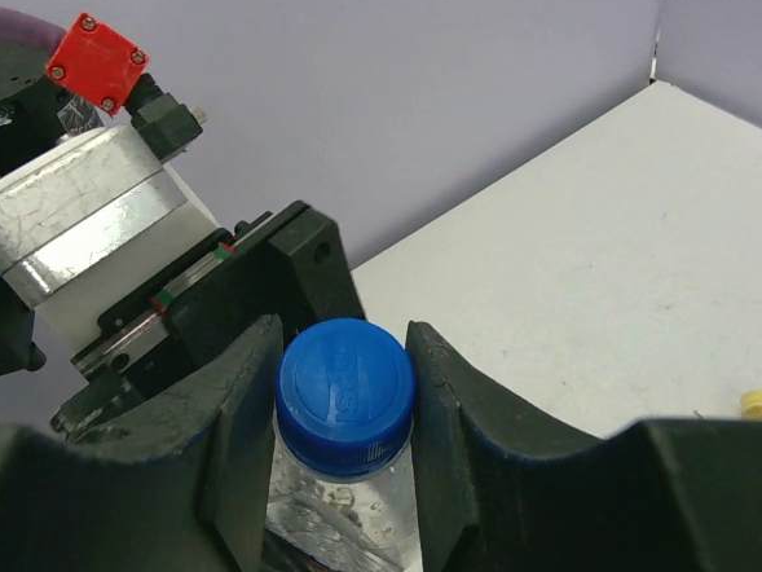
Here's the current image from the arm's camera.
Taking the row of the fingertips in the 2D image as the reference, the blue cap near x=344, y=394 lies below it.
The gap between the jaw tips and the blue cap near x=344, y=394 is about 3.5 centimeters.
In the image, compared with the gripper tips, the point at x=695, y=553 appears lower.
